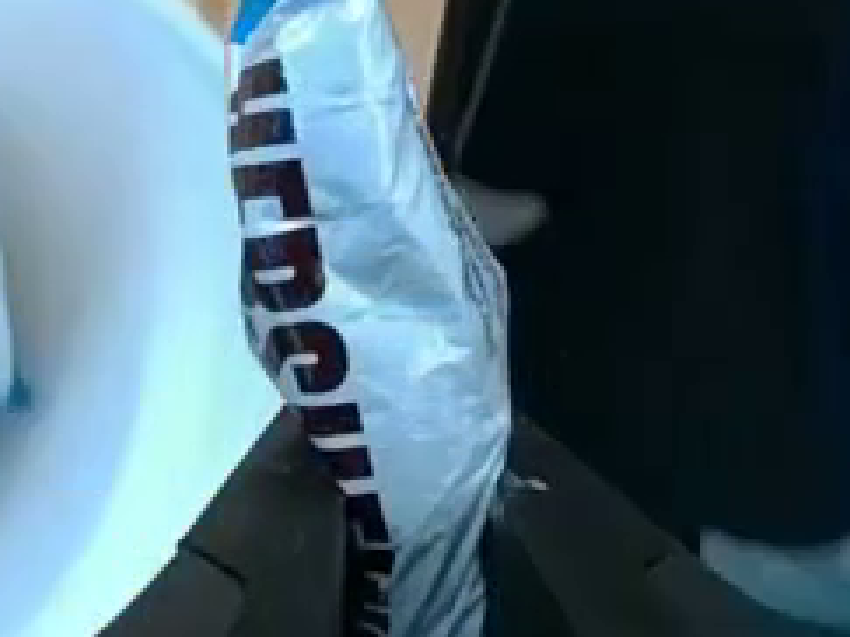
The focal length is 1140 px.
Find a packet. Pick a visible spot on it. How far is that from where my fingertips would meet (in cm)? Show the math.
Where the fingertips would meet: at (392, 467), depth ≈ 11.0 cm
Packet: at (369, 271), depth ≈ 8.5 cm
Forward = object depth - fingertip depth = 8.5 - 11.0 = -2.5 cm
Right of the fingertips ≈ -0.4 cm
Down from the fingertips ≈ -1.9 cm
Distance = sqrt(forward^2 + right^2 + down^2) = sqrt((-2.5)^2 + (-0.4)^2 + (-1.9)^2) = 3.2 cm
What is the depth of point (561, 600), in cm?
6.9
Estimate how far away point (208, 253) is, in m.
0.269
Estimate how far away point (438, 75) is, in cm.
47.5
